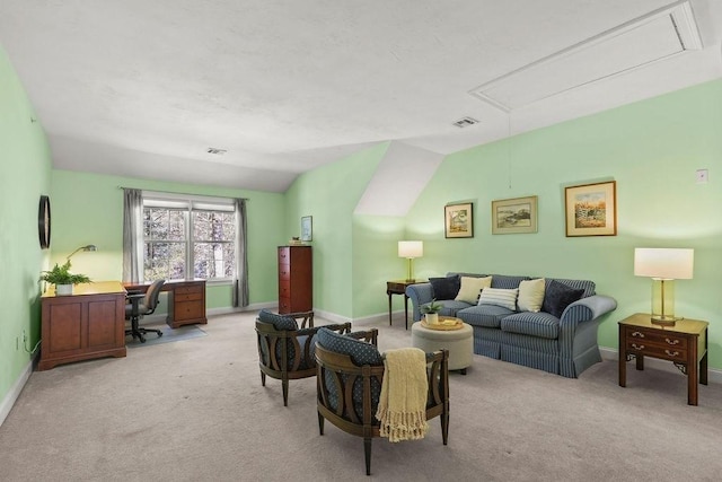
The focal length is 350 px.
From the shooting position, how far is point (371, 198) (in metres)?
5.81

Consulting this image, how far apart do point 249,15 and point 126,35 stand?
37.5 inches

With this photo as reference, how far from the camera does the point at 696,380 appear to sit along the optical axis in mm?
2852

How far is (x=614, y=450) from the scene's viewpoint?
2.27 meters

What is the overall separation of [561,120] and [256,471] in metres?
4.77

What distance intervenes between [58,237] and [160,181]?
1748mm

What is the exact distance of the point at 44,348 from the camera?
3830mm

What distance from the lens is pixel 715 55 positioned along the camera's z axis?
2.91m

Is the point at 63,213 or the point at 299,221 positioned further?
the point at 299,221

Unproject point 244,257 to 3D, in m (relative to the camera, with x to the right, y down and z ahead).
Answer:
(-2.36, 0.34, 7.10)

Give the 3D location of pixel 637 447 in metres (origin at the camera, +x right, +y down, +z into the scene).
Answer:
(1.81, 1.35, 2.30)

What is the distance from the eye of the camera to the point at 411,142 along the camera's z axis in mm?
5219

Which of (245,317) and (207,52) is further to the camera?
(245,317)

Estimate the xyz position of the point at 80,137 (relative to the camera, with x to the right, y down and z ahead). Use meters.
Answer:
(-3.85, -1.43, 4.83)

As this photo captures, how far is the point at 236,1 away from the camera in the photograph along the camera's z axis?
2180mm

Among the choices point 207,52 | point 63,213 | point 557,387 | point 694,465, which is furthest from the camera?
point 63,213

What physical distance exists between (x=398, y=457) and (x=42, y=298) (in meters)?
4.13

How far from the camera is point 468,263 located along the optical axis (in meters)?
5.51

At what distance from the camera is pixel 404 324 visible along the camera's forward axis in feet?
19.4

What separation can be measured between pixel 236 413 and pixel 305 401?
0.56 metres

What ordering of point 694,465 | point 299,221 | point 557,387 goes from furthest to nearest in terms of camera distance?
point 299,221
point 557,387
point 694,465

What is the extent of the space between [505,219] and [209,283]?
18.0ft

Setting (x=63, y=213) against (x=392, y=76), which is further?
(x=63, y=213)
